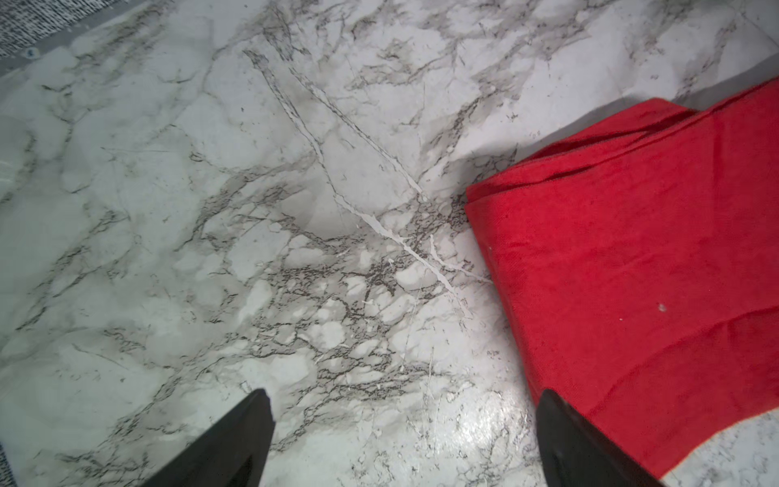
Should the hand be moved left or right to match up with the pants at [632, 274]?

Right

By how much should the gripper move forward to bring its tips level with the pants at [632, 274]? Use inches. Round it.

About 5 in

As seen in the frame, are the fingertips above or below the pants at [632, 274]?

Below

